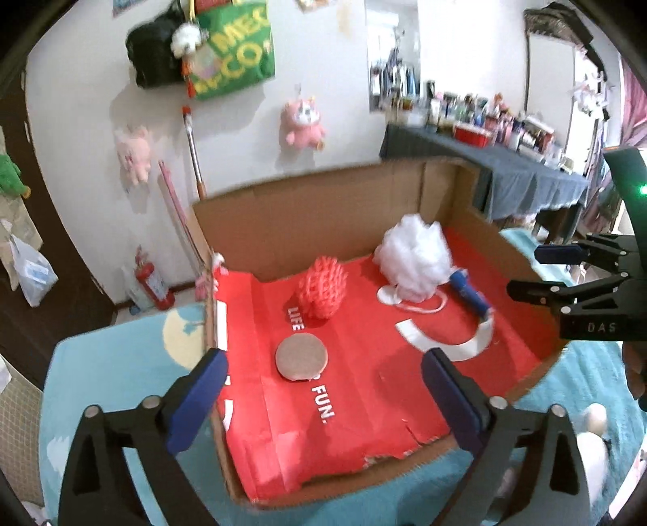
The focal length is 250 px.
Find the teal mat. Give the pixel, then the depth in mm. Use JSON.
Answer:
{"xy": [121, 364], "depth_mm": 241}

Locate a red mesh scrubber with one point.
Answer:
(324, 291)

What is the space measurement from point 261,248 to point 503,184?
76.6cm

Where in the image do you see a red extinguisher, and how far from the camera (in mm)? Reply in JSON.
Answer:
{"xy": [152, 283], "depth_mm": 1116}

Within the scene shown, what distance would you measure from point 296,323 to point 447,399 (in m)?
0.215

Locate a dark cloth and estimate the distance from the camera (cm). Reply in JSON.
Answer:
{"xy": [506, 170], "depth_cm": 58.3}

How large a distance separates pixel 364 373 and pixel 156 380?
0.242 m

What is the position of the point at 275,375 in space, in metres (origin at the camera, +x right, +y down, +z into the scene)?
(-0.048, 0.092, 0.227)

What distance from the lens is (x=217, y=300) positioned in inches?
9.83

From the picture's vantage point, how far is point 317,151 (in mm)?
1054

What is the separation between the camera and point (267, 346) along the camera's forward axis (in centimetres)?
24.8

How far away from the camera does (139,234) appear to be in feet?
3.356

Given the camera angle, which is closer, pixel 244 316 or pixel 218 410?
pixel 218 410

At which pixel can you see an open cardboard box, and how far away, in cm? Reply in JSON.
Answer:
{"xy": [324, 211], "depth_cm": 28.3}

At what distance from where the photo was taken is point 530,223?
998 mm

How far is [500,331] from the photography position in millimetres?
245

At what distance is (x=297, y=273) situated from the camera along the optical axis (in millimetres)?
335

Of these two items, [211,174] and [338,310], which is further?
[211,174]

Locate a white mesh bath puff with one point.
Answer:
(415,255)

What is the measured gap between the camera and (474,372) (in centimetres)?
21.5

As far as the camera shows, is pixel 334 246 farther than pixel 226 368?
Yes

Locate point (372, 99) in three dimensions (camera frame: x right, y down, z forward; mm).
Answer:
(226, -852, 926)

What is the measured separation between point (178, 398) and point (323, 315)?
19.4 centimetres
